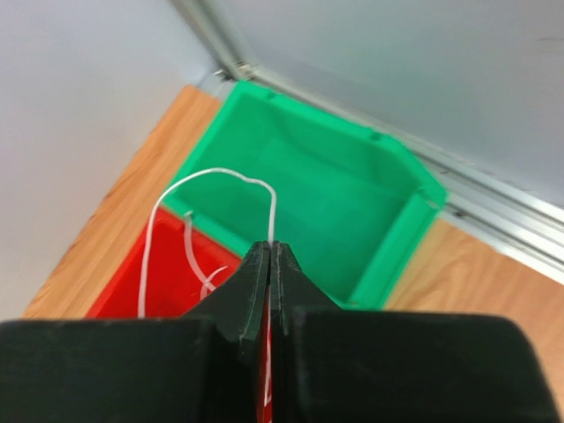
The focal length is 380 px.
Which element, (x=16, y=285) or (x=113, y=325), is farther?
(x=16, y=285)

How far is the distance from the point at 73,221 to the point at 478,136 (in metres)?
0.400

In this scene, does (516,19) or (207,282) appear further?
(207,282)

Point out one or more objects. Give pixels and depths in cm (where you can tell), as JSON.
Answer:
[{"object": "red bin", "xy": [171, 295], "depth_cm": 35.2}, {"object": "white cable", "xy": [220, 170]}]

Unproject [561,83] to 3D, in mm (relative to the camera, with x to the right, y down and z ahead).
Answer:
(146, -67, 201)

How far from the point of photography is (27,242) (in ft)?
1.223

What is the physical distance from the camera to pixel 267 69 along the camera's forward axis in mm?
432

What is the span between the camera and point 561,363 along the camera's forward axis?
255mm

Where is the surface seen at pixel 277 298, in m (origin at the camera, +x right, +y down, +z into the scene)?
(-0.001, 0.021, 0.091)

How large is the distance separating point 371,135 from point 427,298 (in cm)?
13.2

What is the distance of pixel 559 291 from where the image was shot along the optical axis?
0.267 m

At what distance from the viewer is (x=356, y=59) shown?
30.5 cm

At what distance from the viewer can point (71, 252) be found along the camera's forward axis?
0.412 m

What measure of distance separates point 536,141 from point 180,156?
1.035 feet

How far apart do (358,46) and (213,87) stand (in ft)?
0.671

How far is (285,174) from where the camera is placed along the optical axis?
1.167ft

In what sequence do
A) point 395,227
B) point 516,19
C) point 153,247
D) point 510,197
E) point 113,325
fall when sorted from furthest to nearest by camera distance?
point 510,197
point 153,247
point 395,227
point 516,19
point 113,325

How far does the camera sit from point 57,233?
1.300ft
